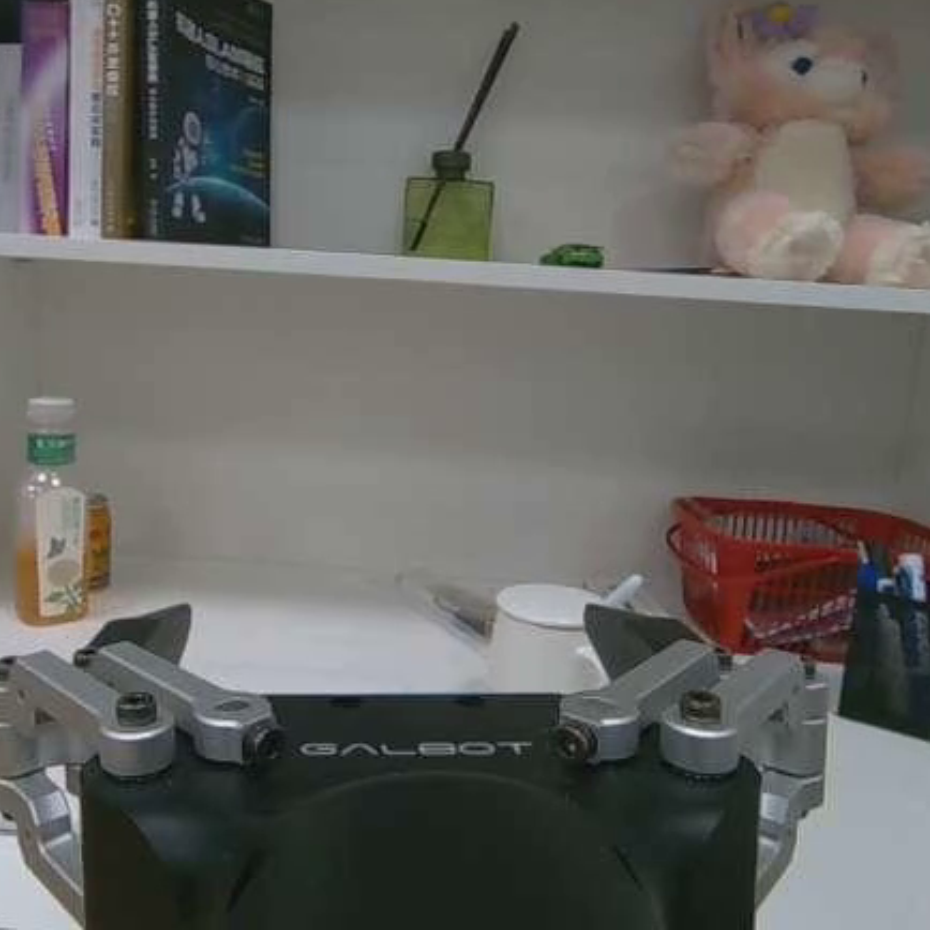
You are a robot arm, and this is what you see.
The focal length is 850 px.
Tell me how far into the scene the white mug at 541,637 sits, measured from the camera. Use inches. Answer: About 22.6 in
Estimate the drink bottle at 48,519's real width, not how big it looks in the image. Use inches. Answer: About 2.2 in
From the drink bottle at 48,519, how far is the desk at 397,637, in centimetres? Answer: About 32.2 cm
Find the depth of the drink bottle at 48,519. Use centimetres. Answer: About 71.5 cm
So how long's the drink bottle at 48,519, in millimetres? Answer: About 197 mm
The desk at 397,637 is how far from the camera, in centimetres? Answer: About 76.4 cm
